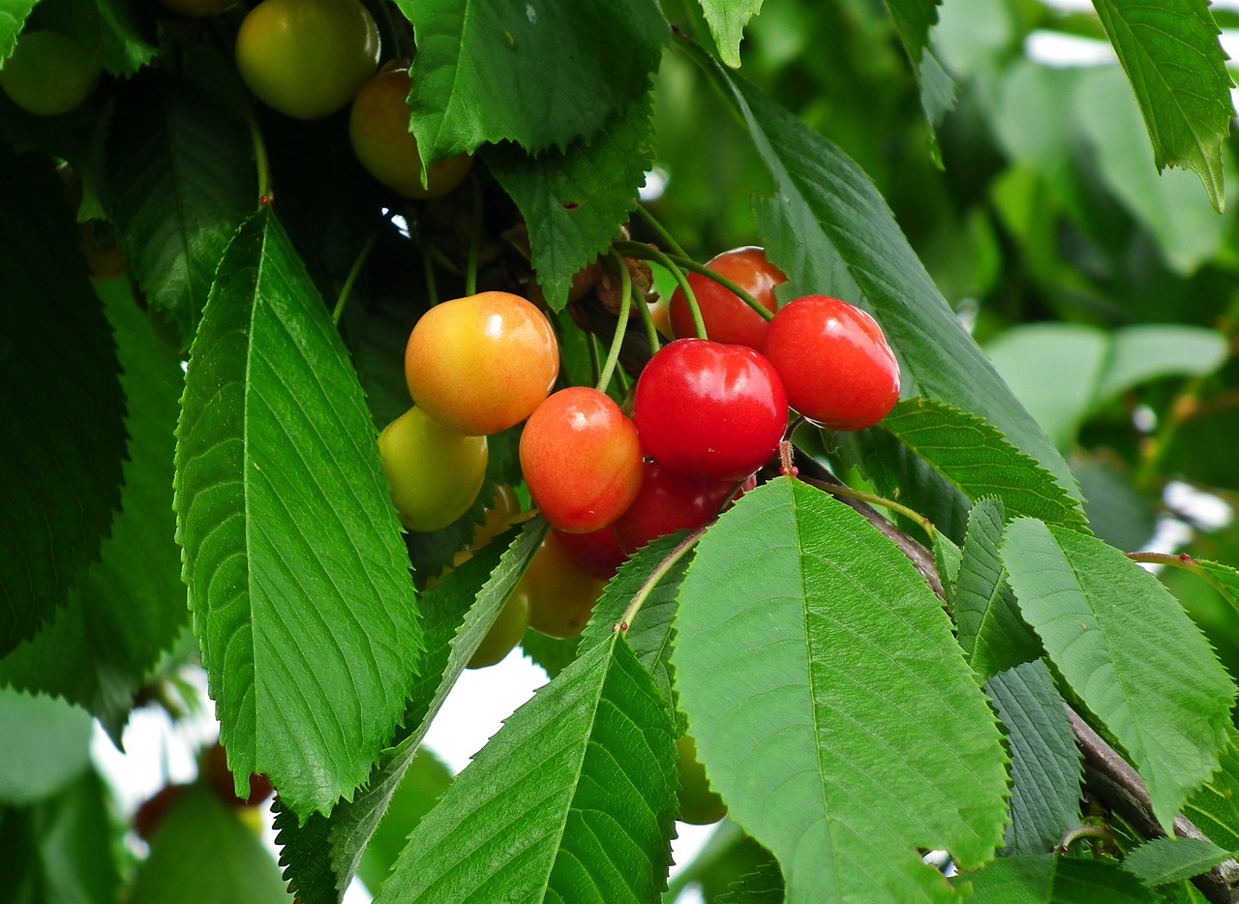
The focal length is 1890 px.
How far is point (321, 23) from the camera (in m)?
0.301
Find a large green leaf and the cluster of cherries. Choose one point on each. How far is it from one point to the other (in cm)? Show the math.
Large green leaf: pixel (290, 531), depth ≈ 26.4 cm
Cluster of cherries: pixel (614, 448), depth ≈ 27.4 cm
Difference in the image plane ≈ 4.7 cm
Depth difference = 27.4 − 26.4 = 1.0 cm
Straight-line distance = √(difference in the image plane² + depth difference²) = √(4.7² + 1.0²) = 4.8 cm
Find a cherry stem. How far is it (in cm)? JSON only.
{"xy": [619, 328], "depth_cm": 29.1}
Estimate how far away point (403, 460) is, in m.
0.292
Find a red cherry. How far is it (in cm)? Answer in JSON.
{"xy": [710, 408], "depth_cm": 26.5}
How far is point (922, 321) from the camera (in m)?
0.324
